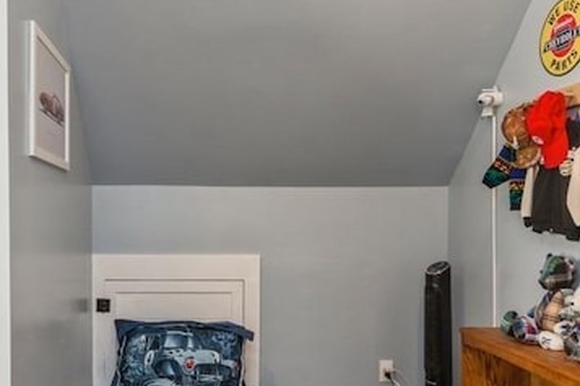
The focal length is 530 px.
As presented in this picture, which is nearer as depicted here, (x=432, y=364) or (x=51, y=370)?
(x=51, y=370)

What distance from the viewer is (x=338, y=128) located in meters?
2.76

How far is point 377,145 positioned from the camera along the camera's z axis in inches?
113

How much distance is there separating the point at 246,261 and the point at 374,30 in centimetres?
134

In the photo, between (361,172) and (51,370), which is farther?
(361,172)

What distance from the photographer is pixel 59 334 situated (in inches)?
77.5

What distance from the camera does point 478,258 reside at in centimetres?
287

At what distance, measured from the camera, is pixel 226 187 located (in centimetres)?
295

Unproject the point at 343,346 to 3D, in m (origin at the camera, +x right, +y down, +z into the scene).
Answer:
(0.30, 0.87, 3.04)

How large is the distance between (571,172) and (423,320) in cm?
129

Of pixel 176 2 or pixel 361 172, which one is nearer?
pixel 176 2

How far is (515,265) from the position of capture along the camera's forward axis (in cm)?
257

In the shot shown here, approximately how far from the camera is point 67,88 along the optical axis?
84.3 inches

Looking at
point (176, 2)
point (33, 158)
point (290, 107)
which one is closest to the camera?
point (33, 158)

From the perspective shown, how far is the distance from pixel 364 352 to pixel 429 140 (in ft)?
4.03

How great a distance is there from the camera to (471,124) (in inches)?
113

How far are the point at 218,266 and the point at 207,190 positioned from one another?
0.43m

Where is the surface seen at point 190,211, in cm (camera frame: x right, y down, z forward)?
(-55, 11, 290)

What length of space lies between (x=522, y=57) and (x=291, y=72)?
1019 mm

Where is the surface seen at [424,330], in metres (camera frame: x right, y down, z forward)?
(0.71, 0.74, 2.93)

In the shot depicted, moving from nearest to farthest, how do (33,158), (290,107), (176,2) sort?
(33,158), (176,2), (290,107)

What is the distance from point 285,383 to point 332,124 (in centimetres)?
145

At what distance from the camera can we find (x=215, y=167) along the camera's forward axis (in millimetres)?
2828
